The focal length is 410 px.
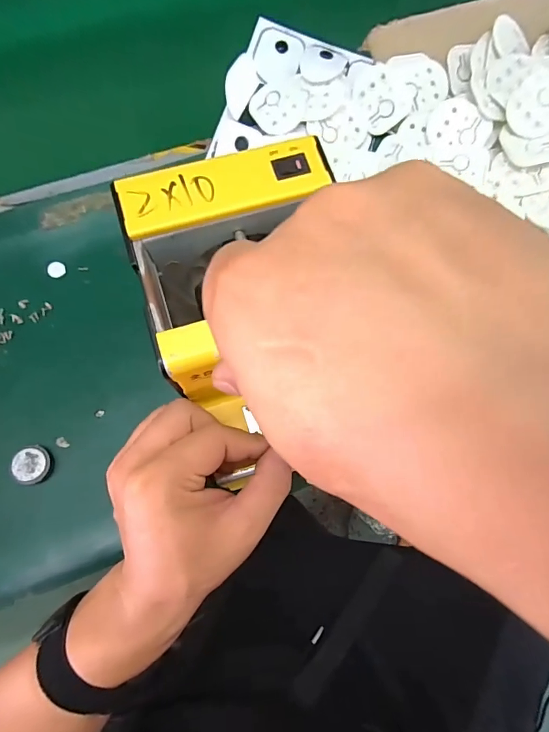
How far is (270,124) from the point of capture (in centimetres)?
43.6

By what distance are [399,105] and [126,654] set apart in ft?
1.684

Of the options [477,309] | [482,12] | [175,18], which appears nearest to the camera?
[477,309]

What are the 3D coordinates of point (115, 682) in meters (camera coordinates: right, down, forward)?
(-0.091, 0.187, 0.227)

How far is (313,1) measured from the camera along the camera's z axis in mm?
797

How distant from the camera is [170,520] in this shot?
21.1cm

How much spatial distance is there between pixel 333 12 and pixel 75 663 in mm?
1016

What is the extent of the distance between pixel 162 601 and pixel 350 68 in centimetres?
49.7

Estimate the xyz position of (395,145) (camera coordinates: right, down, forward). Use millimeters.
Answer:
(125, -214, 430)

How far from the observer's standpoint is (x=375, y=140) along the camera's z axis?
43.5 cm

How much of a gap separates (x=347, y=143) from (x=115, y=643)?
0.462 metres

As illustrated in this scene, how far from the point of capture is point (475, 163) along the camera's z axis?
38.9 centimetres

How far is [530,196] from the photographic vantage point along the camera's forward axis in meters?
0.380

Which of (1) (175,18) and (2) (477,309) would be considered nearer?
(2) (477,309)

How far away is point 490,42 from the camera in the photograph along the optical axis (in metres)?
0.427

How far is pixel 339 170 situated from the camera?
0.417 meters

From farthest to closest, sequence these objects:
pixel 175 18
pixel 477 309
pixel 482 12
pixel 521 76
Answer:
pixel 175 18, pixel 482 12, pixel 521 76, pixel 477 309

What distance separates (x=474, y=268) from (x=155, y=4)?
79.4cm

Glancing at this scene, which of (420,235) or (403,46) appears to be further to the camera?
(403,46)

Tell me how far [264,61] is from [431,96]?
0.553 feet

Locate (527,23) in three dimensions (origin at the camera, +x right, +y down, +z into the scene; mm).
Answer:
(258, -336, 435)

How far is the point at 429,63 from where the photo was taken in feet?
1.416
